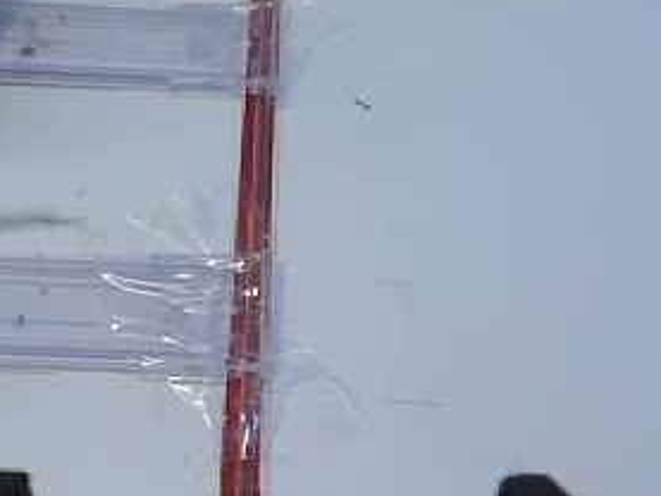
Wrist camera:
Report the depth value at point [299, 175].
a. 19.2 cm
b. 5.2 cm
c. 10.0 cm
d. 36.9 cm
d.

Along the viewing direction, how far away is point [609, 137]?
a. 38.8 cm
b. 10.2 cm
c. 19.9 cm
a.

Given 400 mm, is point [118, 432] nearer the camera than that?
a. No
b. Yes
b.

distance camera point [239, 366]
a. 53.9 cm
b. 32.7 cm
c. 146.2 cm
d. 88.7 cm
b.

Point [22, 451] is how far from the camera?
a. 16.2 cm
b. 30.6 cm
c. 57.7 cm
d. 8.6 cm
b.

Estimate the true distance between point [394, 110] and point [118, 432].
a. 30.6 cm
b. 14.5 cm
b.

